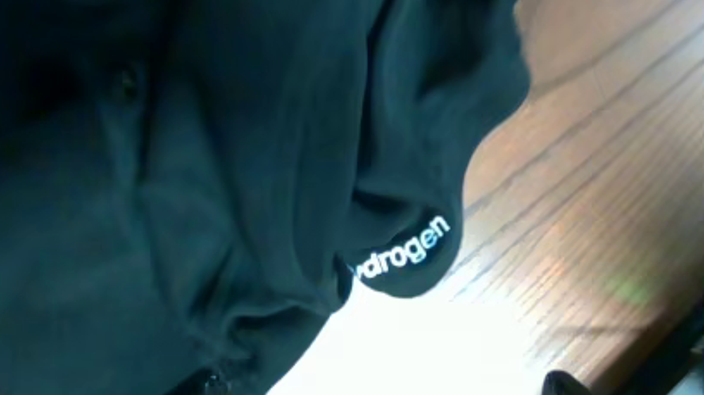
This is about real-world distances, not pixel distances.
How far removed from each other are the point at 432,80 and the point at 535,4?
81 mm

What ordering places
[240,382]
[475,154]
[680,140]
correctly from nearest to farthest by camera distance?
[240,382] < [475,154] < [680,140]

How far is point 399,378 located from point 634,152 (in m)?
0.167

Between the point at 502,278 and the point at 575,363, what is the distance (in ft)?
0.234

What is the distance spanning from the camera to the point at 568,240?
0.280 metres

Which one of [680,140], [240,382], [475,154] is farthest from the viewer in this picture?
[680,140]

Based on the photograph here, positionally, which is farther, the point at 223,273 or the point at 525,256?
the point at 525,256

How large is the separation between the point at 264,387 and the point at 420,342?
0.076 metres

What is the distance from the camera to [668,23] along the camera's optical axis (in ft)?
0.918

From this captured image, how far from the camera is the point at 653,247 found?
0.984 ft

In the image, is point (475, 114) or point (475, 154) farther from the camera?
point (475, 154)

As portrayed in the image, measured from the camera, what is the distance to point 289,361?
0.225 metres

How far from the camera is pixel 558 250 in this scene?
27.9 cm

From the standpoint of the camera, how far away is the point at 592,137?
0.275 meters

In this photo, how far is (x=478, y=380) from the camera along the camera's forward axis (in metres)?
0.276

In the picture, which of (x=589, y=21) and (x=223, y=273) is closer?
(x=223, y=273)

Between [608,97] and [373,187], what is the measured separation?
148 millimetres

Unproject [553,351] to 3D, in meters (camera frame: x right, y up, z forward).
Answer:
(0.105, -0.080, 0.288)

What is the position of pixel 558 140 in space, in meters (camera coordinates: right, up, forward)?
(0.101, 0.028, 0.269)

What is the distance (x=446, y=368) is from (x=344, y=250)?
100 millimetres

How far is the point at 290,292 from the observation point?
7.73 inches

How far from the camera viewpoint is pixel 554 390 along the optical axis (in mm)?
85

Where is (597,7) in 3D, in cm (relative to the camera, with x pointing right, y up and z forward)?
(11.9, 9.2, 26.5)
